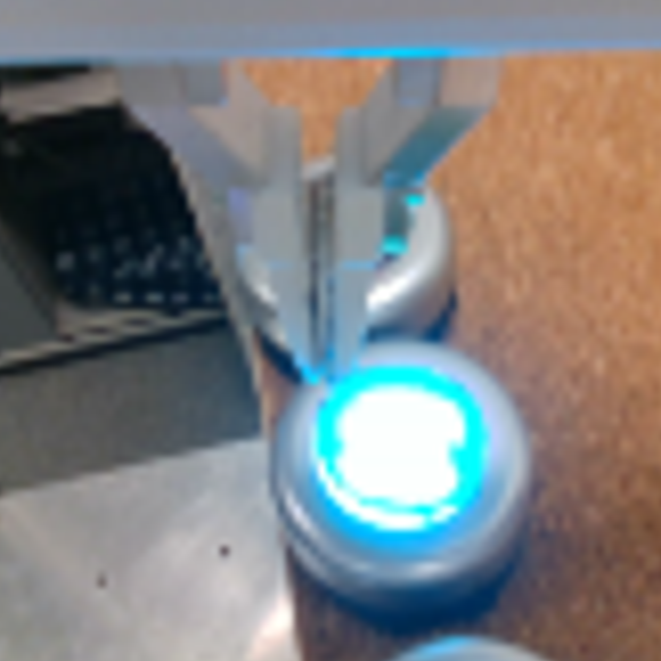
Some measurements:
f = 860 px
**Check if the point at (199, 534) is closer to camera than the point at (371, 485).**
No.

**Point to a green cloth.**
I can't tell, because I don't see any green cloth.

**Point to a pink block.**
There isn't a pink block in this view.

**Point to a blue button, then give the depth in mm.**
(387, 444), 212 millimetres

